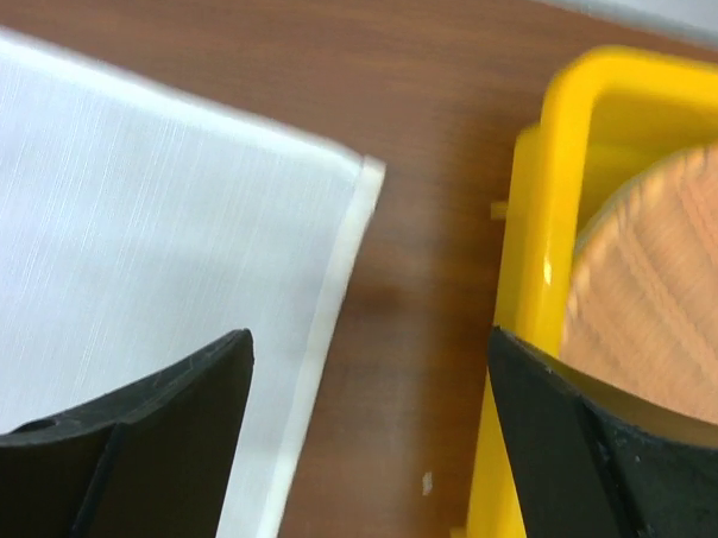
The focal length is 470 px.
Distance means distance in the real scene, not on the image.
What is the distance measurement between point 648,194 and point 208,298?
17.2 centimetres

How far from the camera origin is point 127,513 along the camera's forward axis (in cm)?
7.4

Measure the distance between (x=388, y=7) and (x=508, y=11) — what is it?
0.171 ft

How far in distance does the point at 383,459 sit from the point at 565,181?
0.467ft

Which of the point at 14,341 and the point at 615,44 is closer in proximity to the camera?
the point at 14,341

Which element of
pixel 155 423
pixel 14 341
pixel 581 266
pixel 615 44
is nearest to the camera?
pixel 155 423

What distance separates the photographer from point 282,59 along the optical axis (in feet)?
0.617

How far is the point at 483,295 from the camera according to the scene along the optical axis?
20.8 centimetres

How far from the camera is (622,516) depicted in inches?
2.65

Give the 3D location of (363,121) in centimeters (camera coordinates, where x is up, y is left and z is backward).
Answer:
(6.1, -0.2, -19.4)

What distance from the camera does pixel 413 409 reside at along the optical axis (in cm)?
20.9

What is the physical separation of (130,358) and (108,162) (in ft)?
0.255

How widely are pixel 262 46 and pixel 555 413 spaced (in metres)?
0.169

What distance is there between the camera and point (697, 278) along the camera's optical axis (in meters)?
0.175

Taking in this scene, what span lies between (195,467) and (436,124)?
0.520ft

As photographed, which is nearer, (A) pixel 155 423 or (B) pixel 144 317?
(A) pixel 155 423

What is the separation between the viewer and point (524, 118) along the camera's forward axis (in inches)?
7.99

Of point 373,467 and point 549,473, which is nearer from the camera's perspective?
point 549,473

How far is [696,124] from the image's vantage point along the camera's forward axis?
163mm

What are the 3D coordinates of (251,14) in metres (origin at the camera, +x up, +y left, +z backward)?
(0.099, 0.042, -0.185)

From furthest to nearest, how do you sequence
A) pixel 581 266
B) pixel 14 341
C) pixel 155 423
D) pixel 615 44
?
pixel 615 44, pixel 14 341, pixel 581 266, pixel 155 423

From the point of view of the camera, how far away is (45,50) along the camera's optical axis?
0.176 m

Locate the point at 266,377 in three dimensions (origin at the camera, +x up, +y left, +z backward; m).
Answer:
(-0.046, 0.039, -0.199)
